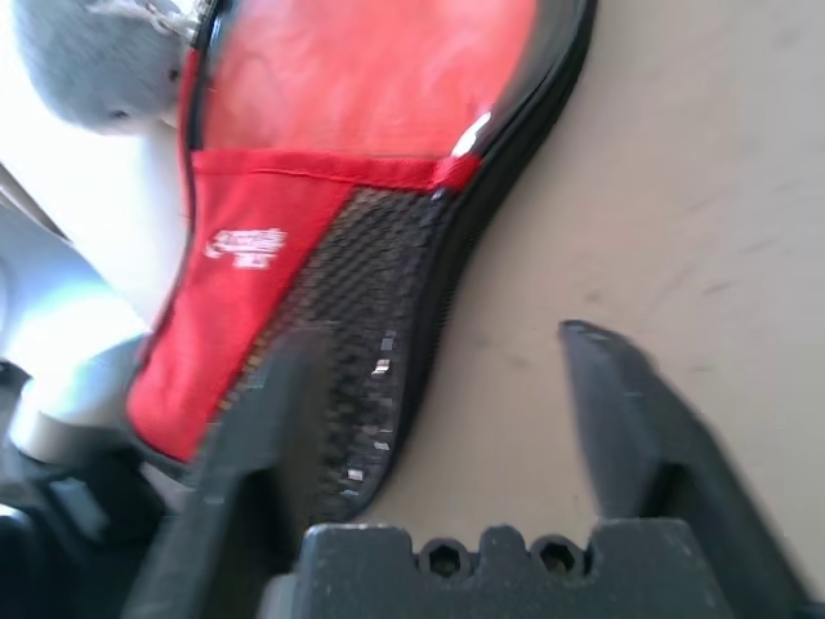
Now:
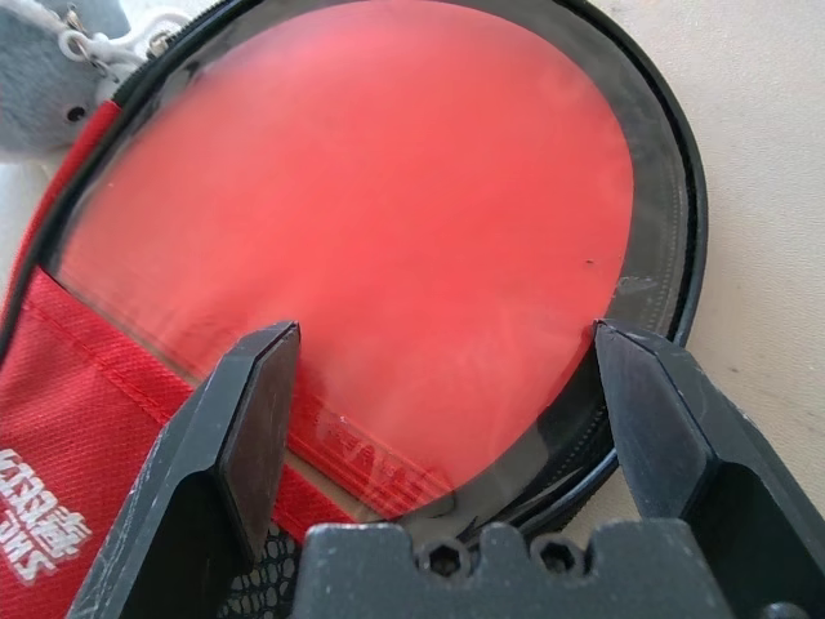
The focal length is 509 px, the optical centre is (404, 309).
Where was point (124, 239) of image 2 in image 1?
[236, 140]
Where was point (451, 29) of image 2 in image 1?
out of view
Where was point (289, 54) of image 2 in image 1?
out of view
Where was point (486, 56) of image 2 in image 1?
out of view
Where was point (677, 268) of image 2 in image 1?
out of view
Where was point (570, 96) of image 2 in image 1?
out of view
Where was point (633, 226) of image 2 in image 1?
out of view
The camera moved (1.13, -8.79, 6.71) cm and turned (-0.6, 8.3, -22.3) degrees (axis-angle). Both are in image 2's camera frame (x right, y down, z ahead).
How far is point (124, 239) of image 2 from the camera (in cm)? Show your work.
Same point in image 1: (236, 140)
Lens distortion: small
Corrected for the turn = (236, 140) rotated by (0.6, -8.3, 22.3) degrees = (235, 57)
Disparity in y = 57 - 239 = -182 px
Pixels from centre = 57 - 309 = -252 px
Depth = (focal length * move down - pixels from centre * move ahead) / disparity = (509 * (-8.79) - (-252) * 6.71) / (-182) = (-4474.11 - (-1690.92)) / (-182) = -2783.19 / (-182) = 15.3 cm
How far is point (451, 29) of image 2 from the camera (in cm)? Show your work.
Same point in image 1: out of view, so can't triangulate
Depth ≈ 16.2 cm
